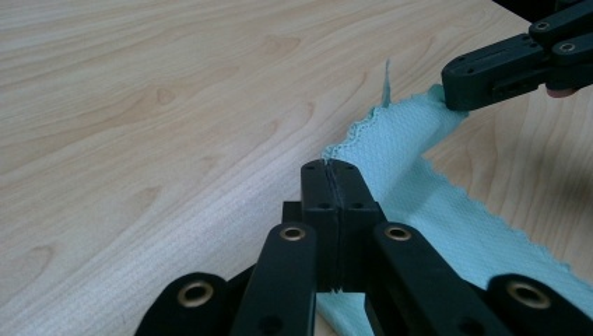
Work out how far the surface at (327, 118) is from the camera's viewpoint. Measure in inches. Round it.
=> 8 in.
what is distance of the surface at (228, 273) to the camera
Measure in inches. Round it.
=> 6 in.
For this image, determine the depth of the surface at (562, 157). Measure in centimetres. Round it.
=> 24 cm.
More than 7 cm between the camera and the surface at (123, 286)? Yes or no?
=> Yes.
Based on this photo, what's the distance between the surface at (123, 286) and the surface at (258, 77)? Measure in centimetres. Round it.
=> 16 cm.
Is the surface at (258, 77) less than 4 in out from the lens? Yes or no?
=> No.
